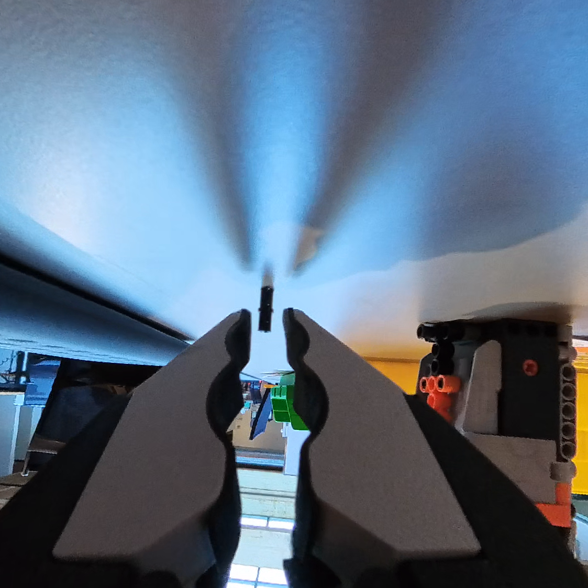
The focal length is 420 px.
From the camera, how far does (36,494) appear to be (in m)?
0.066

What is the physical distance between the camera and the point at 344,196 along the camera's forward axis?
0.276 ft

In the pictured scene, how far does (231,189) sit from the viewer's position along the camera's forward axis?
3.31 inches

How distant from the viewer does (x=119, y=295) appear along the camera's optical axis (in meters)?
0.177

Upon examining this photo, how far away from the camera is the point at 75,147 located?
0.236 feet

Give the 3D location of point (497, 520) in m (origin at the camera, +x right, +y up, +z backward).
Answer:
(0.033, -0.037, -0.066)

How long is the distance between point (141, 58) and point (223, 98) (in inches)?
0.43

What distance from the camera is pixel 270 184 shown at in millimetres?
81

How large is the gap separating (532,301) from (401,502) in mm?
111

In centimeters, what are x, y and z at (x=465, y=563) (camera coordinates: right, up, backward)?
(2.5, -4.0, -5.9)

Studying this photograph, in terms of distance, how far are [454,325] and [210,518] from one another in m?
0.157

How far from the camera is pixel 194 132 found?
0.067 metres

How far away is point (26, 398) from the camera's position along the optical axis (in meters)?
4.704

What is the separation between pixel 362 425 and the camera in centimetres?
8.5

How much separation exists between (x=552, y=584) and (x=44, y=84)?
0.097 m

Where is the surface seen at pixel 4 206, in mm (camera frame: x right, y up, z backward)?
(-66, 19, -96)

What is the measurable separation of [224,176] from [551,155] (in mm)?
52
